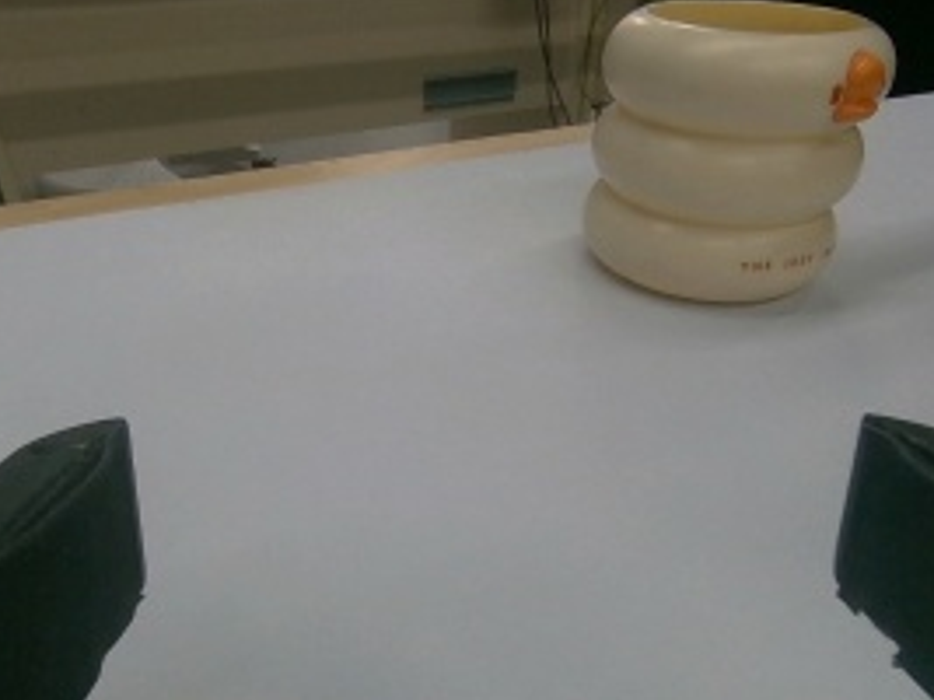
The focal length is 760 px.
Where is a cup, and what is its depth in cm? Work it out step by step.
Position in the image: (746, 78)
Edges: (597, 132), (857, 165)
Size in pixels = sqrt((857 - 597)^2 + (165 - 132)^2) = 262 px
Real size ≈ 9.4 cm
Distance = focal length * real size / size in pixels = 760 * 9.4 / 262 = 27.3 cm
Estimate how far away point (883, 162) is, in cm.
44.7
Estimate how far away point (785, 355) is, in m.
0.272
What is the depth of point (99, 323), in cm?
28.6
